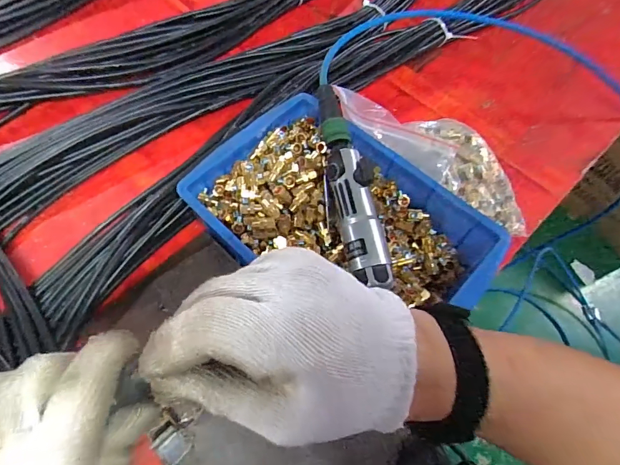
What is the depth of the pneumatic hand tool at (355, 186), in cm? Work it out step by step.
Opposite edges: (329, 85), (369, 287)
Physical size across the view ≈ 21.8 cm
Apparent size = sqrt((369 - 329)^2 + (287 - 85)^2) = 206 px
Focal length ≈ 410 px
Distance from the camera = focal length * physical size / apparent size = 410 * 21.8 / 206 = 43.4 cm
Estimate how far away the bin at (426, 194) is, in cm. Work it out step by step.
Opposite edges: (226, 141), (468, 309)
Physical size across the view ≈ 32.6 cm
Apparent size = sqrt((468 - 226)^2 + (309 - 141)^2) = 295 px
Distance from the camera = focal length * physical size / apparent size = 410 * 32.6 / 295 = 45.3 cm
